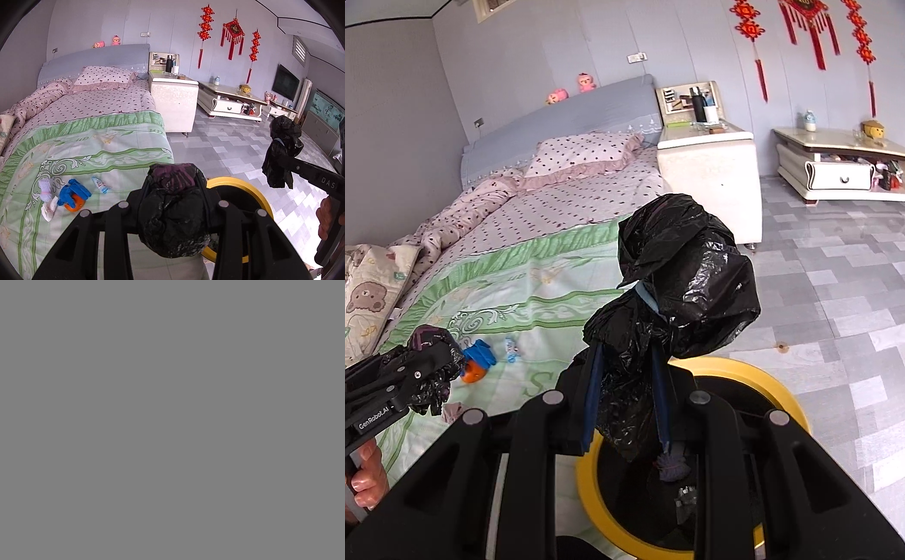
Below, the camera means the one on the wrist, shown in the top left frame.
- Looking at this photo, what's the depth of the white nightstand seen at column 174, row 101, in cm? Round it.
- It's about 121 cm away.
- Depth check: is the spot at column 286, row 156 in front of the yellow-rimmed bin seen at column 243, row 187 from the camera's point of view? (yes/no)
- yes
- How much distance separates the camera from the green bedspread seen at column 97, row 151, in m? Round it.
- Roughly 0.46 m from the viewpoint.
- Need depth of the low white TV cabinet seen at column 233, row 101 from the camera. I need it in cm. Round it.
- The camera is 192 cm from the low white TV cabinet seen at column 233, row 101.
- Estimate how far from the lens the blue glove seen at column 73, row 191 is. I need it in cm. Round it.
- Close to 27 cm.
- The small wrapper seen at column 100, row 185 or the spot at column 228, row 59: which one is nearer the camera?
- That's the small wrapper seen at column 100, row 185.
